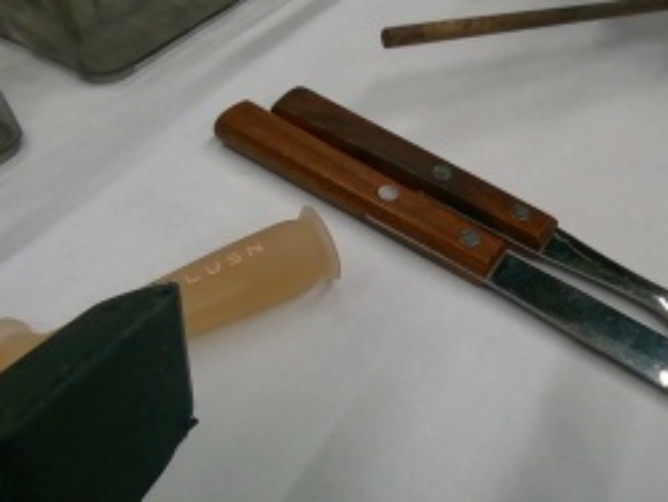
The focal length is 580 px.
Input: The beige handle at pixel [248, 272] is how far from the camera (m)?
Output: about 0.147 metres
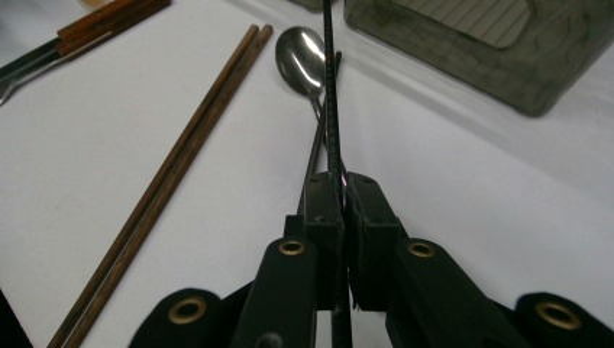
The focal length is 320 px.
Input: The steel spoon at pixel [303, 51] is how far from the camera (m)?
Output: about 0.206 metres
